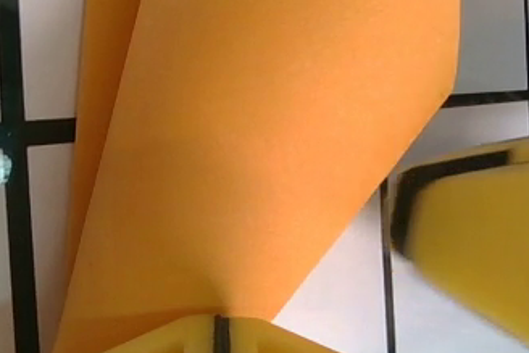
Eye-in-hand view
how far left right up down to get on the orange paper sheet located at (292, 52)
Use cm. Round it. Digits only. Positive means right and down. Answer: +1, -4
If the hand keeps moving straight where it points, how far until the fingertips are level with the orange paper sheet located at (292, 52), in cm? Round it. Digits only. Answer: 1
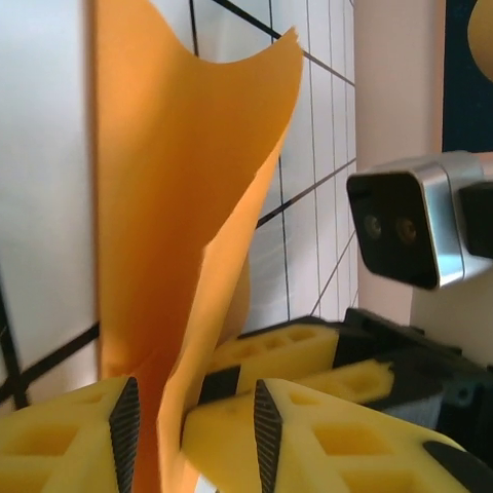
how far left right up down to get on the orange paper sheet located at (190, 133)
Use cm. Round it. Digits only. Positive means right and down. Answer: +0, -5
If the hand keeps moving straight where it points, how far until the fingertips are level with the orange paper sheet located at (190, 133), in cm? Round it. Digits only. Answer: 7
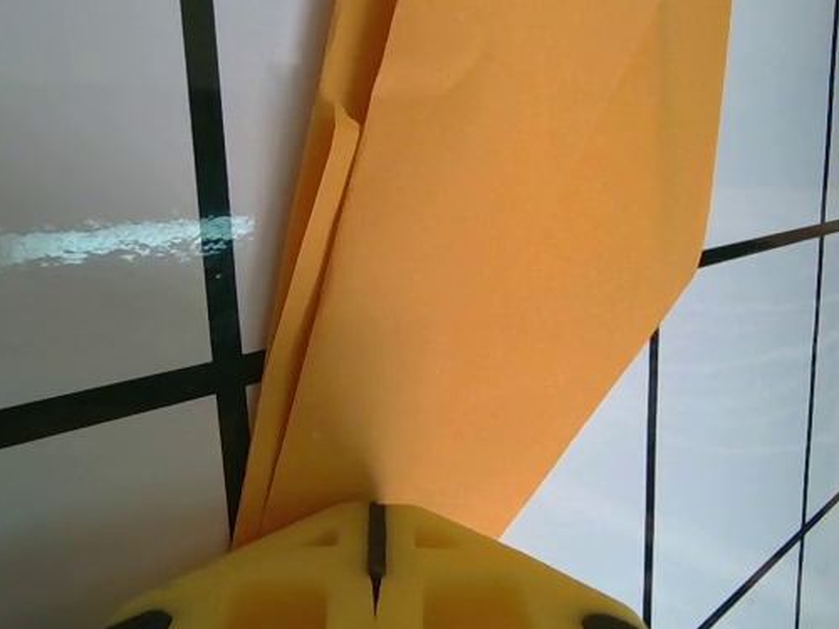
how far left right up down to get on the orange sheet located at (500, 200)
Use cm. Round it. Digits only. Count right and down as positive. Answer: +2, -4
If the hand keeps moving straight where it points, how far until the fingertips are level with the orange sheet, in cm? Round it. Digits only. Answer: 3
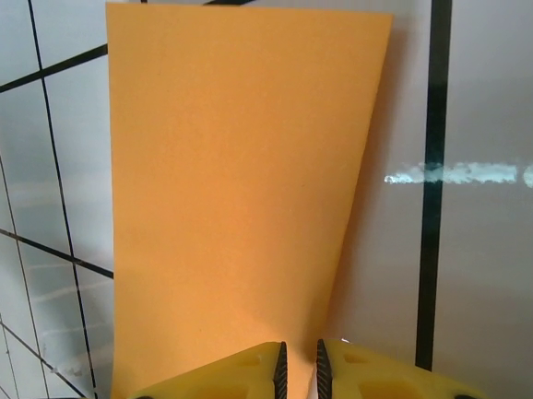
how far left right up down to get on the orange sheet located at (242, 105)
Use cm. Round it. Digits only. Positive means right and down. Answer: -1, -6
